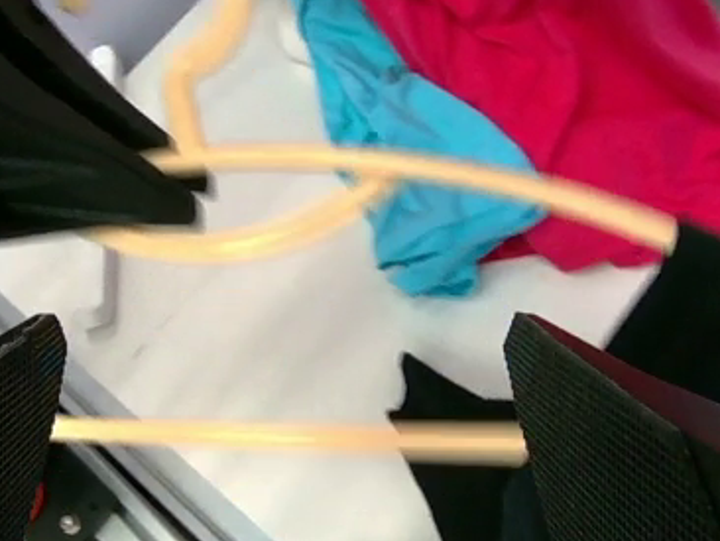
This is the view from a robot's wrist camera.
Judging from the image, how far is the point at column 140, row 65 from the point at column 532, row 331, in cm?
Around 79.8 centimetres
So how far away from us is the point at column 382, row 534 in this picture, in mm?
Around 513 millimetres
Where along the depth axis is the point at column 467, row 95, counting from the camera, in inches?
Around 24.0 inches
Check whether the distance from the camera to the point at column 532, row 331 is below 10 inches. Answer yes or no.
Yes
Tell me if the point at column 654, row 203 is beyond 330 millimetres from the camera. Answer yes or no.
Yes
